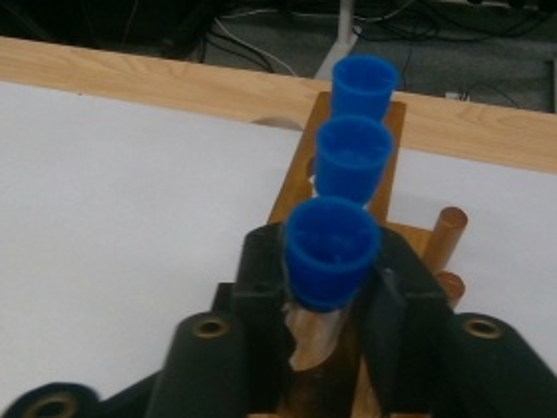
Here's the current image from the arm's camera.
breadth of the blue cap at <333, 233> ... 15 millimeters
